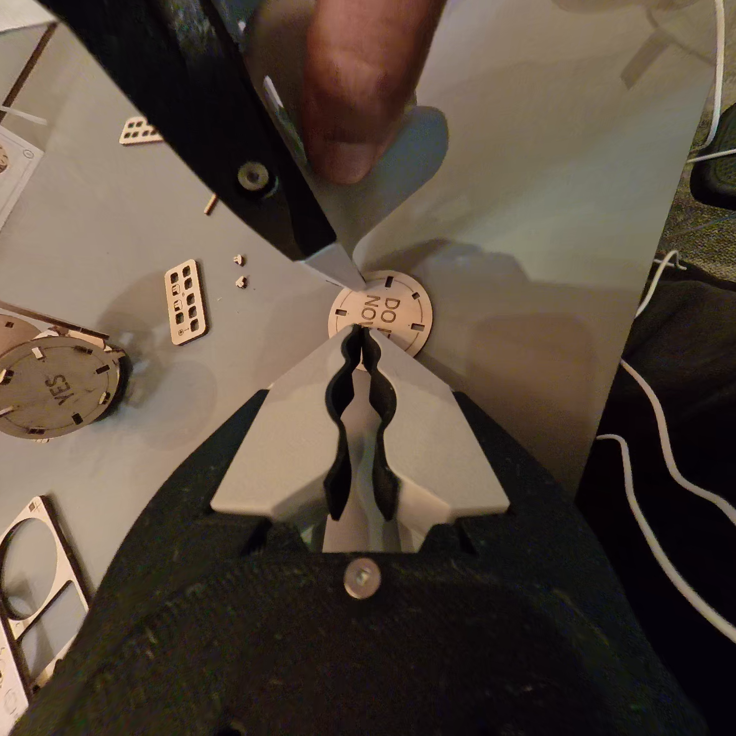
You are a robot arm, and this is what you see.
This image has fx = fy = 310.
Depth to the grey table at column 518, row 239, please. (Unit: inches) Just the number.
5.7

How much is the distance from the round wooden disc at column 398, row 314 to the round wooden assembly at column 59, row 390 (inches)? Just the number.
6.9

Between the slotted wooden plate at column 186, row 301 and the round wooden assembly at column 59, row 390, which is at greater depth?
slotted wooden plate

